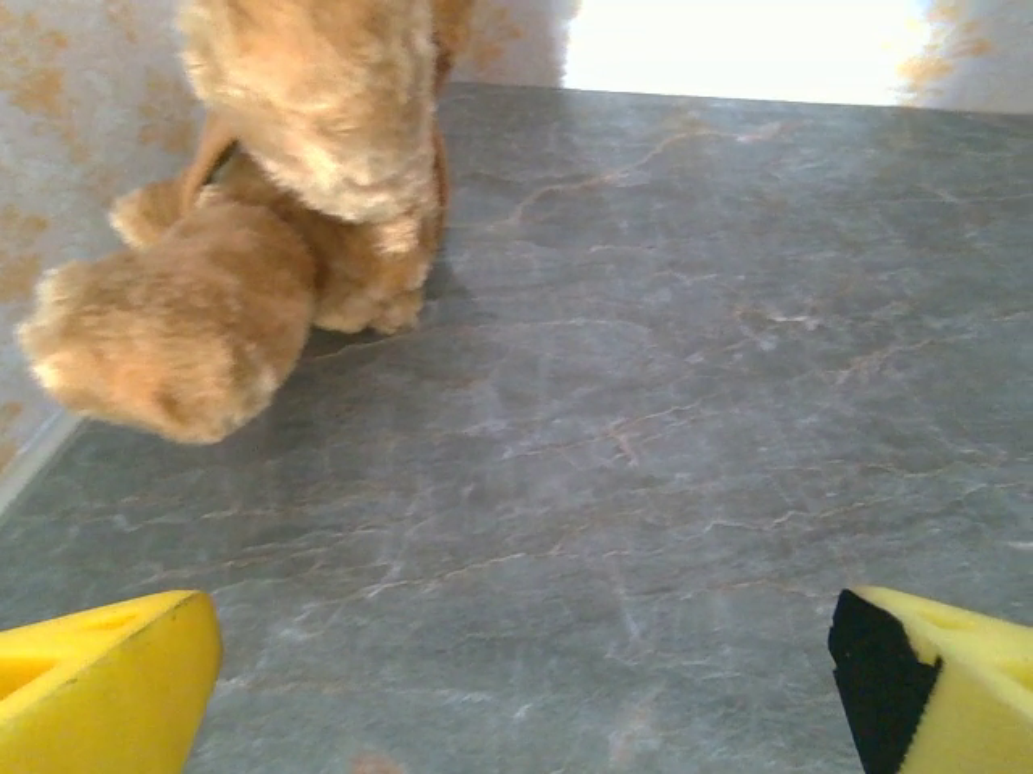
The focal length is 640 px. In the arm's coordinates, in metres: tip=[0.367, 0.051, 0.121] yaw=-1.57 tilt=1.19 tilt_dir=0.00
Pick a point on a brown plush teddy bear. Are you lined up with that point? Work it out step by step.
Brown plush teddy bear: pixel (334, 84)
Where the gripper would land if it went straight down: below the picture
Error right in the picture ≈ -0.042 m
Error up in the picture ≈ 0.118 m
Picture right, in the arm's axes = (cos(yaw), sin(yaw)) = (cos(-1.57), sin(-1.57)) = (0.001, -1.000)
Picture up, in the arm's axes = (-sin(yaw), cos(yaw)) = (1.000, 0.001)
Move = error right × picture right + error up × picture up = -0.042 × (0.001, -1.000) + 0.118 × (1.000, 0.001) = (0.118, 0.042) m
Target = tip + move = (0.367, 0.051) + (0.118, 0.042) = (0.485, 0.093) m
Distance to move = √(0.118² + 0.042²) = 0.125 m
Lined up (within 0.02 m)? 0.125 ≥ 0.02, so no
